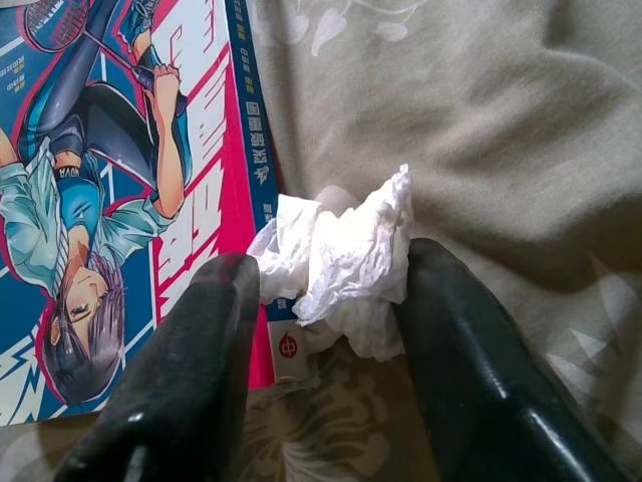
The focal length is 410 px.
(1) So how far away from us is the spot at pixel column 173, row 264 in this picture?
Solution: The spot at pixel column 173, row 264 sits about 141 millimeters away.
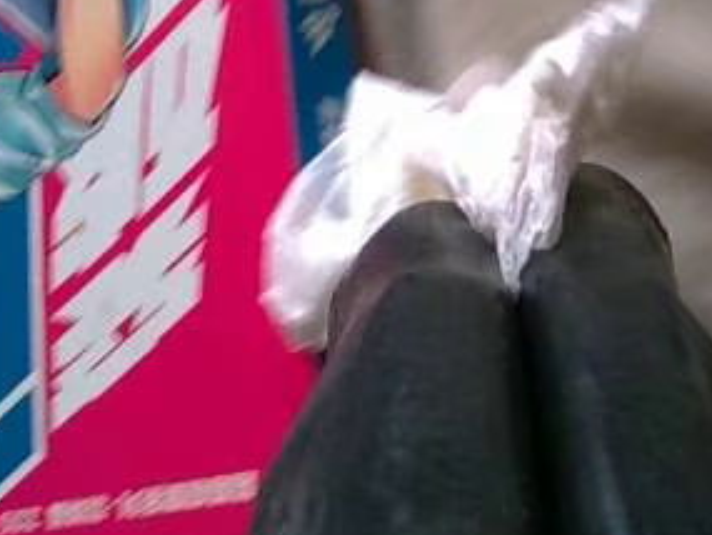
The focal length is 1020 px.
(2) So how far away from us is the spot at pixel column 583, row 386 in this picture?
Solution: The spot at pixel column 583, row 386 sits about 64 millimeters away.
